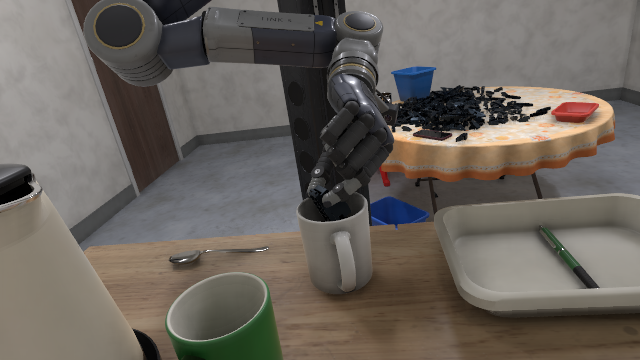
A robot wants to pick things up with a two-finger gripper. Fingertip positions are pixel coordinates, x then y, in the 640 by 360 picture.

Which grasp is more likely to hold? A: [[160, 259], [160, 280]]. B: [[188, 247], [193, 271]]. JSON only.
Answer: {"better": "B", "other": "misses"}

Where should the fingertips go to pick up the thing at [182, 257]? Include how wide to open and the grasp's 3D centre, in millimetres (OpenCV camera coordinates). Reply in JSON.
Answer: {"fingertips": [[187, 248], [189, 272]], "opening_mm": 66, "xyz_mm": [-185, 112, 531]}

